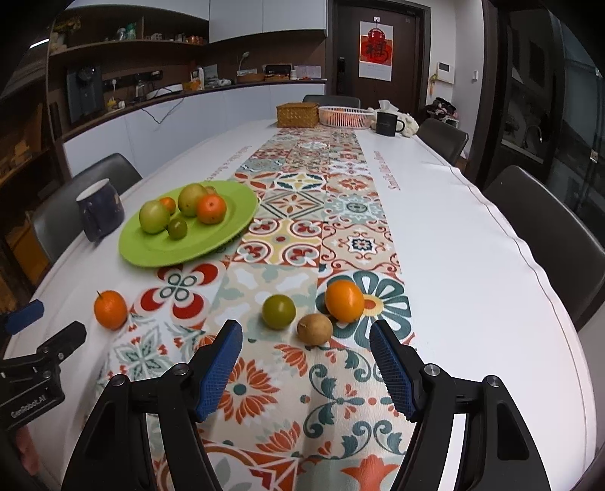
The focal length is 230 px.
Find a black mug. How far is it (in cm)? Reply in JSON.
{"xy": [387, 123], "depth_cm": 76.9}
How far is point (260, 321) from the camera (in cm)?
19.9
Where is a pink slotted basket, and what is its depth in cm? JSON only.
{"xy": [346, 115], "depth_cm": 80.8}
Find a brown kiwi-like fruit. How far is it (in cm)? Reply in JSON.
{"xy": [314, 328], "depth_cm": 16.9}
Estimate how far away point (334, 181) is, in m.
0.42
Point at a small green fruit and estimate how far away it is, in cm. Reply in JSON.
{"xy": [278, 311], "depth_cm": 18.2}
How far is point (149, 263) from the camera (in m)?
0.22
